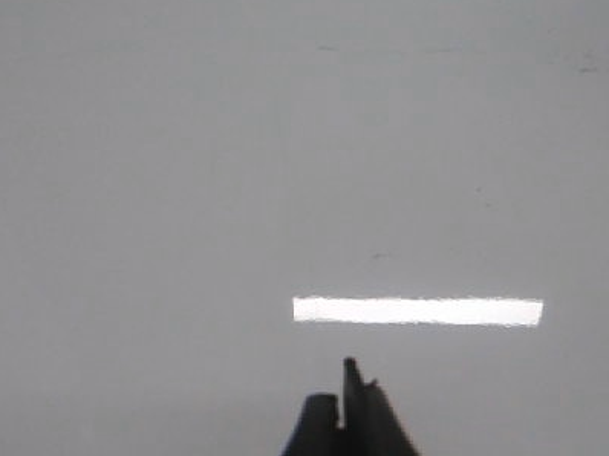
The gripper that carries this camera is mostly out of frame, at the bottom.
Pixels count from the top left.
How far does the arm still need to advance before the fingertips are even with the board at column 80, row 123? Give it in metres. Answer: about 0.253m
